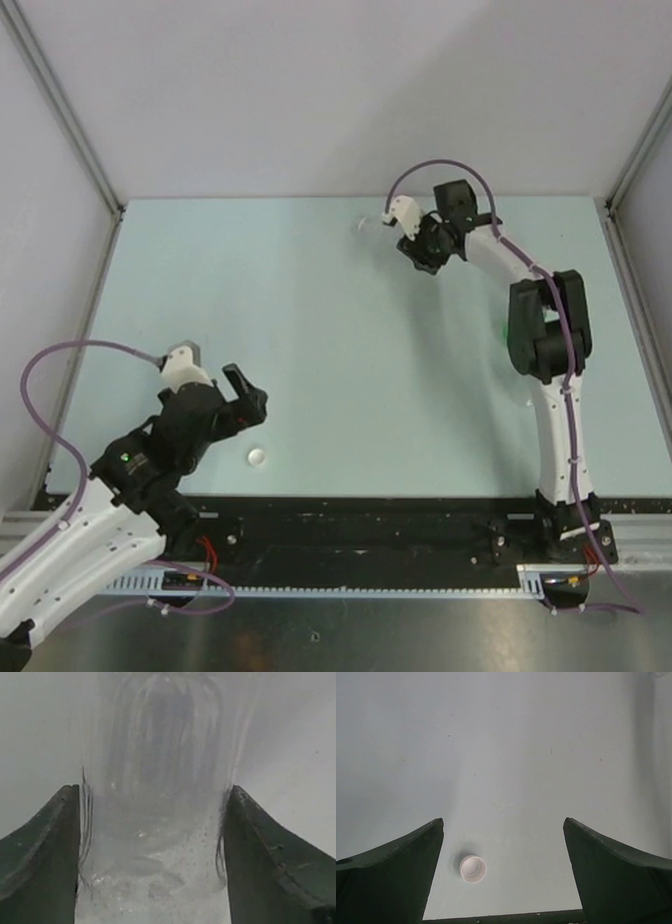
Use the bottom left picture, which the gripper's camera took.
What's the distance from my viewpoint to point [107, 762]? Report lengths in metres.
Roughly 0.168 m from the viewpoint.
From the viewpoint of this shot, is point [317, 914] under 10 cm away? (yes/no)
yes
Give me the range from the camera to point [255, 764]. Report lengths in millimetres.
200 mm or so.
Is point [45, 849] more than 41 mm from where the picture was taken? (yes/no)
yes
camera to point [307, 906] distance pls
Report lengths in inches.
Point [307, 906] sits about 2.6 in away.
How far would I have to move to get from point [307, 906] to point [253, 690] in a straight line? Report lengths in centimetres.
Approximately 13.5 cm.
